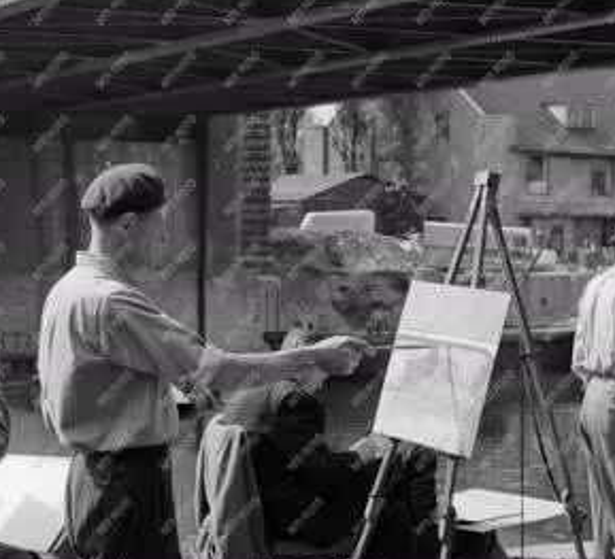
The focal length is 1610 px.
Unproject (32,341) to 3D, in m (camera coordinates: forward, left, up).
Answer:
(37.27, 6.32, -1.42)

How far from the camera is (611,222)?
6582 centimetres

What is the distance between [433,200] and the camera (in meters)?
64.4

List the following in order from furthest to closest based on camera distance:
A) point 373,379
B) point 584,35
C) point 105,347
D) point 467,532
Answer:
point 373,379, point 584,35, point 467,532, point 105,347

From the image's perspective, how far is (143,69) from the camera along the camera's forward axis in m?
26.5

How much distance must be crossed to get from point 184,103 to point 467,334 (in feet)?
91.1

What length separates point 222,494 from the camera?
21.2 ft

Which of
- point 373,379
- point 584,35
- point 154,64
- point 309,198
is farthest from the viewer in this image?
point 309,198

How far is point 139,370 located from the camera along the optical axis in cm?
461

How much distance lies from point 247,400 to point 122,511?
6.22 ft

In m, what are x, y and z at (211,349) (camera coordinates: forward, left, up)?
(4.60, 0.27, -0.20)

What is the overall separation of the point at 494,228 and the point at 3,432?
5.77ft

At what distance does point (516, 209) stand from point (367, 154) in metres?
7.34

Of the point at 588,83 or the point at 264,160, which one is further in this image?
the point at 588,83

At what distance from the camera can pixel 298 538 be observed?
6.71 meters

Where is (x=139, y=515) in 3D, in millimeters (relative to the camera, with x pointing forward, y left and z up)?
(4696, 489, -687)

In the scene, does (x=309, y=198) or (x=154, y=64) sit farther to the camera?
(x=309, y=198)

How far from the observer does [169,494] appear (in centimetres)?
480

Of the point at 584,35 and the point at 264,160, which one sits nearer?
the point at 584,35

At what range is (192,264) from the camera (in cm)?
3805

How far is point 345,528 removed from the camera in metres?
6.73

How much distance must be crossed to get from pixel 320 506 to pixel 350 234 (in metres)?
37.4

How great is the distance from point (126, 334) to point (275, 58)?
20115 millimetres
